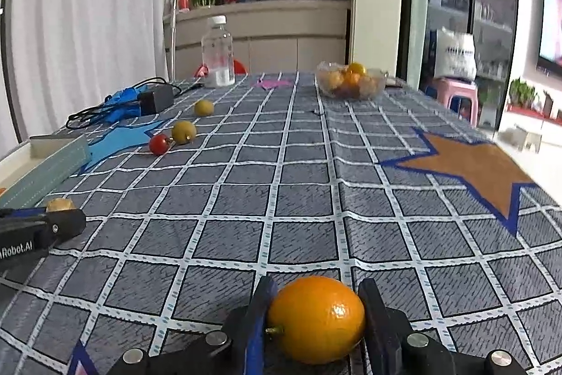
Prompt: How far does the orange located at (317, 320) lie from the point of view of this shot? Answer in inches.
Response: 3.5in

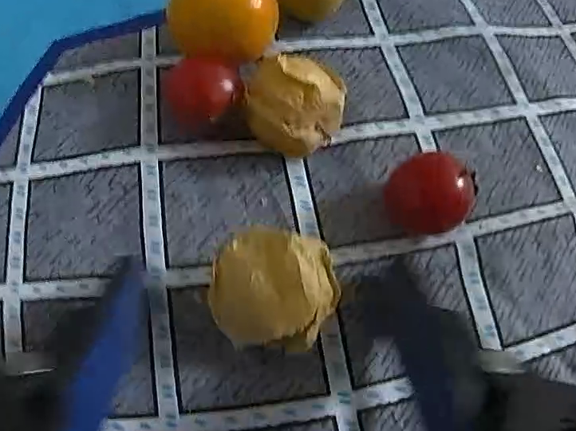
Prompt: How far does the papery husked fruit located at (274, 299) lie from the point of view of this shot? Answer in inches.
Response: 4.0in

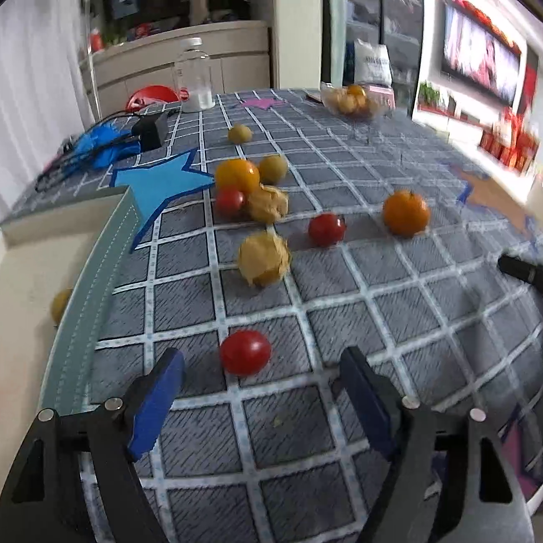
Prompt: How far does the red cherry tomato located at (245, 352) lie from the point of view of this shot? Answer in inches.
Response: 4.1in

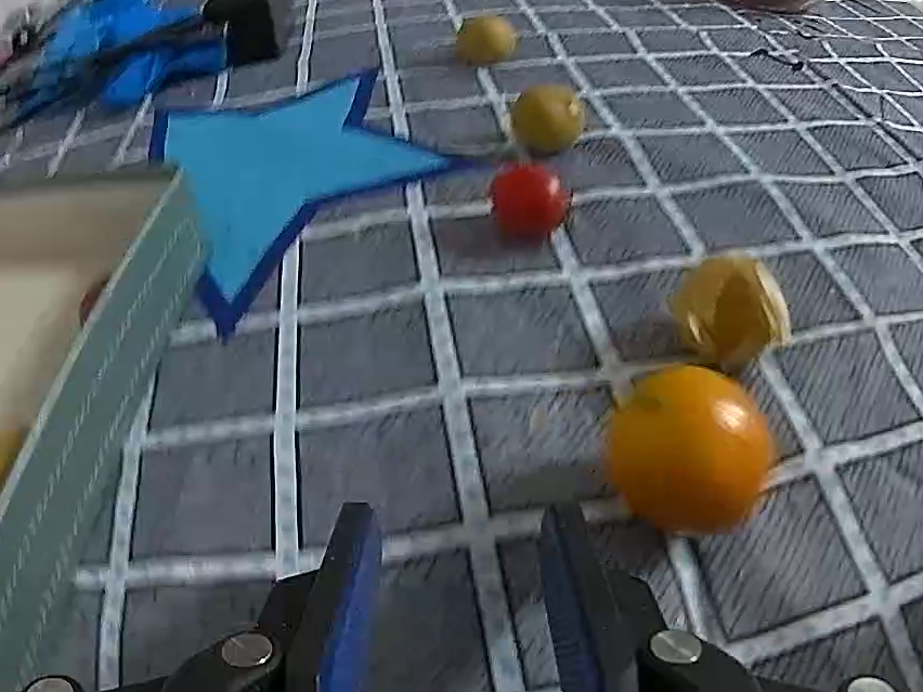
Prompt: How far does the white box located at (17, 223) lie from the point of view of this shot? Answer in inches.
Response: 8.0in

